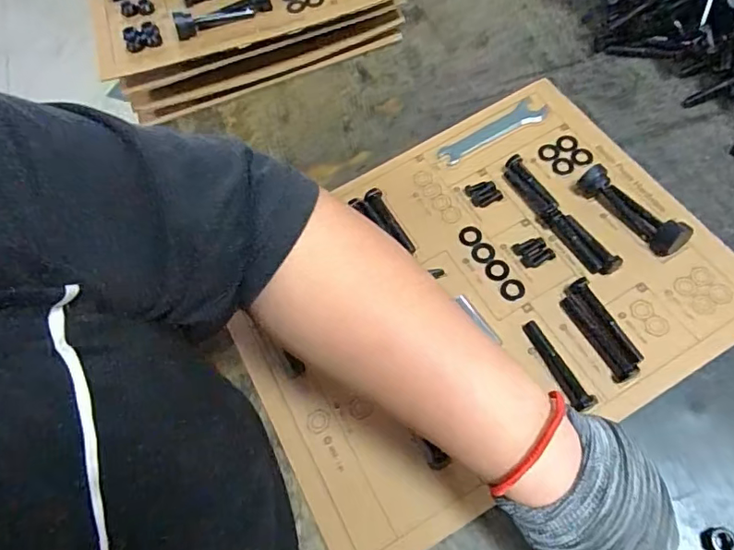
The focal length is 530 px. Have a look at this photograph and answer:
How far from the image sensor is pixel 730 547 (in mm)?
324

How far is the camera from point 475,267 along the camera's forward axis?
17.63 inches

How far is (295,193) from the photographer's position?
299mm

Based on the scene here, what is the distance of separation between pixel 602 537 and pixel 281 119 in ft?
1.531

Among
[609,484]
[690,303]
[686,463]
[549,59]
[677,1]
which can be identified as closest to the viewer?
[609,484]

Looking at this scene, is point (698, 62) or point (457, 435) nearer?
point (457, 435)

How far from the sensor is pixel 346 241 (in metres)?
0.293

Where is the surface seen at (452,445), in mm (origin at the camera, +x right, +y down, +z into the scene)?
(47, 92, 286)

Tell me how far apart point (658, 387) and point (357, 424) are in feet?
0.729

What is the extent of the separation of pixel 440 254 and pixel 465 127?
5.69 inches

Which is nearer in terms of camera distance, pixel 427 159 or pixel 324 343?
pixel 324 343

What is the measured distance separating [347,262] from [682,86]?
42.4cm

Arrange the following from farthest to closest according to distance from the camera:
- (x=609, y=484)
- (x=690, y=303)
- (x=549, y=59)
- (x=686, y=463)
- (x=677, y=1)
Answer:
(x=549, y=59)
(x=677, y=1)
(x=690, y=303)
(x=686, y=463)
(x=609, y=484)

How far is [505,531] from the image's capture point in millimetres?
353

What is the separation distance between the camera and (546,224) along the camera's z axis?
0.451 meters

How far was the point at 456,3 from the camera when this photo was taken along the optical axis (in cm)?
61.5

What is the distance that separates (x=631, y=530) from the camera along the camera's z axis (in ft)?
0.868

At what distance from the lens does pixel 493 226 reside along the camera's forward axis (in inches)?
18.18

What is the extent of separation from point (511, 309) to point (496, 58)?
29.8 centimetres

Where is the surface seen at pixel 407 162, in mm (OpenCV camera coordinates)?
(39, -107, 506)

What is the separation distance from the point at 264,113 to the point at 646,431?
1.507 feet

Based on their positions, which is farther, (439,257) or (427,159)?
(427,159)

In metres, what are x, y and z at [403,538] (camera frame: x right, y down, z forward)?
(0.025, 0.177, 0.358)
